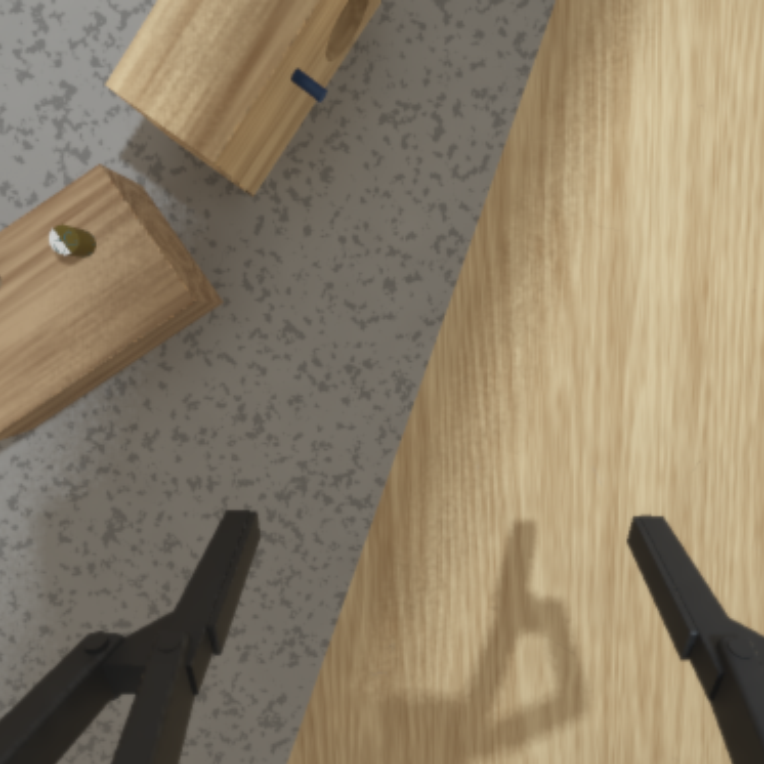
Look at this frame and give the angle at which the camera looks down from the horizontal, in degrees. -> 83
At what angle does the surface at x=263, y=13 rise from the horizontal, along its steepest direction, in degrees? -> 0
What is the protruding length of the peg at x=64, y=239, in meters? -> 0.01
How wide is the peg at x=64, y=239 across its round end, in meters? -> 0.01
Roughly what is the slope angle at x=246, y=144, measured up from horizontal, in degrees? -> 90
